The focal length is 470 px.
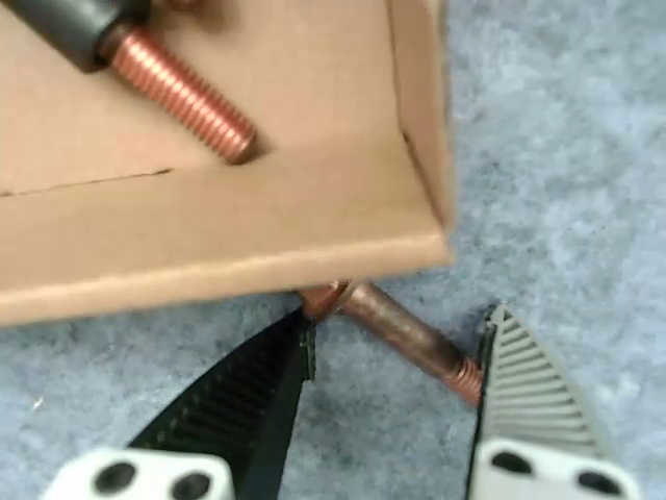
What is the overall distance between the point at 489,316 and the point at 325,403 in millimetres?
53

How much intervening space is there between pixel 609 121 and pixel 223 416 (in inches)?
3.83

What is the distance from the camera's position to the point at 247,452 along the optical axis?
8.3 centimetres

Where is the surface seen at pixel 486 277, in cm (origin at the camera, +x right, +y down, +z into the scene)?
(3.7, 0.7, 11.4)

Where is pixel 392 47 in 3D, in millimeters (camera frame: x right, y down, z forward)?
(12, -39, 90)

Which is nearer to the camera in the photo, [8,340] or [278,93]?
[278,93]

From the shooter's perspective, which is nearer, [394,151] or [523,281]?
[394,151]

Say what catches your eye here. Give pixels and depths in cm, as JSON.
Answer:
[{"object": "bare copper bolt", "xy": [401, 333], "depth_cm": 11.6}, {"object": "cardboard box", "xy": [261, 261], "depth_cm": 5.8}]

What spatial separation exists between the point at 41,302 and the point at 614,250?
4.46 inches

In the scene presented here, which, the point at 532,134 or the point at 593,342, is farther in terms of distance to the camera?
the point at 593,342

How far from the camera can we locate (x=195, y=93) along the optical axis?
0.287ft

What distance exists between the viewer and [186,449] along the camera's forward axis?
3.26 inches

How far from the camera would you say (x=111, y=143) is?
0.339ft

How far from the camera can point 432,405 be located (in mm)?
133

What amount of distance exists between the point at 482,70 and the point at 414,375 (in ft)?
0.26

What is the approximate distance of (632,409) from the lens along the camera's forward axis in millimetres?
129

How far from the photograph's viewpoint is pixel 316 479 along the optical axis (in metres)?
0.15

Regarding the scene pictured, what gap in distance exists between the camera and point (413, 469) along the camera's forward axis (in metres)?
0.14
